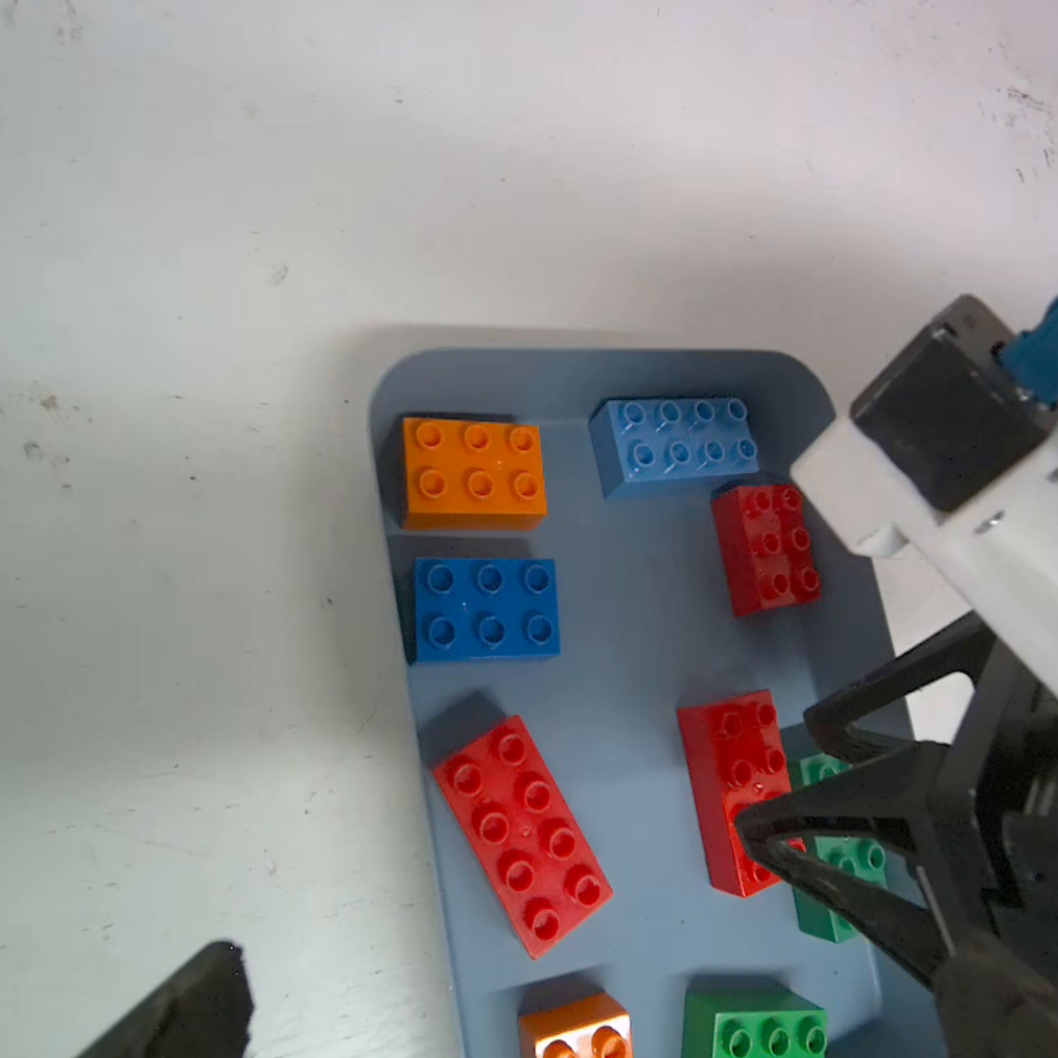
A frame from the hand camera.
**Which way, left or right in the camera's view, would the long green brick at x=755, y=1037 move if kicked on the side turned away from the red square lego brick at x=498, y=784?**
left

**Someone named the side of the red square lego brick at x=498, y=784 that the long green brick at x=755, y=1037 is on and got it right. Which side did they name, left or right?**
right

